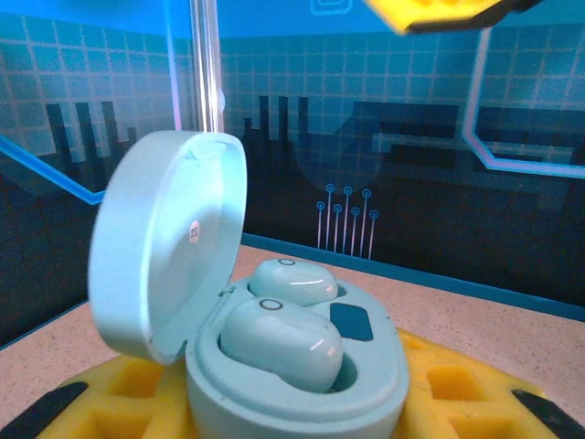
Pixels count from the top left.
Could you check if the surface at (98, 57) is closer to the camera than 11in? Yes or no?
no

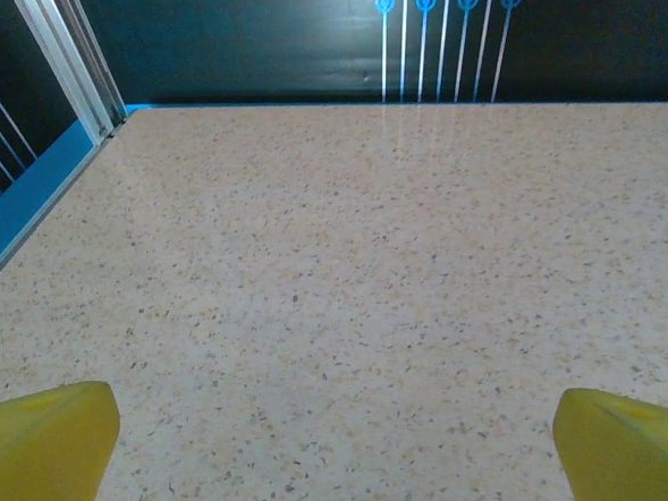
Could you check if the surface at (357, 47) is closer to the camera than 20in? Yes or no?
yes

